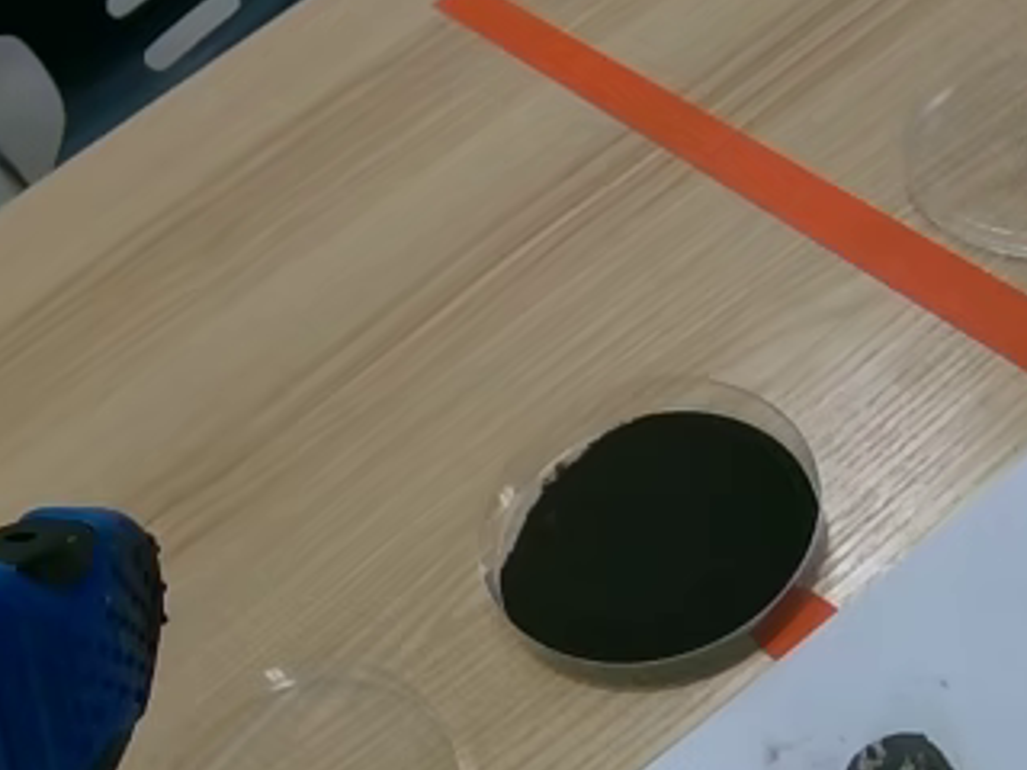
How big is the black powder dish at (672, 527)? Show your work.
Physical span ≈ 8.6 cm
Edges: (505, 608), (815, 467)
Span in pixels = √((815 − 505)² + (608 − 467)²) = 341 px
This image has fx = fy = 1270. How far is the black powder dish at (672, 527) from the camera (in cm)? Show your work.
Distance = focal length × physical span ÷ span in pixels = 1270 × 8.6 ÷ 341 = 32.0 cm
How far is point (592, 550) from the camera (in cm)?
32.7
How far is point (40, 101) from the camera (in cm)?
110.4
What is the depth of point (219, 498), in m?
0.383
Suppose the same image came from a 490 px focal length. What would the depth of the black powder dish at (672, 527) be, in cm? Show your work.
Distance = focal length × physical span ÷ span in pixels = 490 × 8.6 ÷ 341 = 12.4 cm
